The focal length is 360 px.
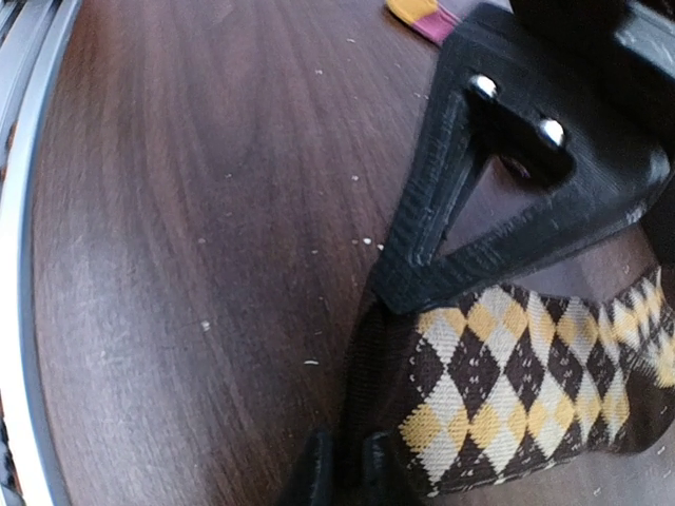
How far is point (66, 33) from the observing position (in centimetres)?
12.9

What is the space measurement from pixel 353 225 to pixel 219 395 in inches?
3.01

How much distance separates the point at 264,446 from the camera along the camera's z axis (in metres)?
0.090

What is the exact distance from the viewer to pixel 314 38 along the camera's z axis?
0.604 ft

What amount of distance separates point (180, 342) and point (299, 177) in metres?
0.074

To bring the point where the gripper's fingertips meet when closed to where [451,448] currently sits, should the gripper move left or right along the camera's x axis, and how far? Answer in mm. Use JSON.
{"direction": "right", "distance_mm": 34}

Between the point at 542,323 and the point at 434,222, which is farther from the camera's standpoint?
the point at 542,323

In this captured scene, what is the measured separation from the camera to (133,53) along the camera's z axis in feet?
0.448

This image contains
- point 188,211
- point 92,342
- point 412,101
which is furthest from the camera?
point 412,101

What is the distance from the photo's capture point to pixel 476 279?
85mm

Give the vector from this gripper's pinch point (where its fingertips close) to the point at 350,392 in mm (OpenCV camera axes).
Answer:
(1, -11, 12)

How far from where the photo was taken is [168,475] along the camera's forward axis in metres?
0.077

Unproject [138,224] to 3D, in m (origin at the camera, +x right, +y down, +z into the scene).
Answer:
(-0.068, -0.009, 0.105)

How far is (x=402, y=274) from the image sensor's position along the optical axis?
3.87 inches

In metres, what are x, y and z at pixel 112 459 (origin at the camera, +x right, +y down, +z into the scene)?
(-0.064, 0.058, 0.073)

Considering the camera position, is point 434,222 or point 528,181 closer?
point 434,222

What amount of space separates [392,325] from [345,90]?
4.80 inches

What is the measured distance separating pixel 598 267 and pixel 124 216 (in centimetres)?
24.7

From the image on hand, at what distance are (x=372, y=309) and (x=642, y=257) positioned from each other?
0.845 ft

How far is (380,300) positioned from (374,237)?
0.107 feet

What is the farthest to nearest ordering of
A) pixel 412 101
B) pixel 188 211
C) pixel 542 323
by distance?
pixel 412 101
pixel 542 323
pixel 188 211

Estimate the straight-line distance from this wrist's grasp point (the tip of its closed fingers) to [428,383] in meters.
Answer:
0.033

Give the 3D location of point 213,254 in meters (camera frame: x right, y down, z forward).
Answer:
(-0.042, 0.001, 0.110)

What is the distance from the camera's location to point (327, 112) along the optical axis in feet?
0.515

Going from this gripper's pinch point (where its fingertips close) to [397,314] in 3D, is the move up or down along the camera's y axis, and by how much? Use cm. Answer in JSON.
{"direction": "up", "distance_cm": 3.5}

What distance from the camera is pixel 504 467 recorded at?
104mm
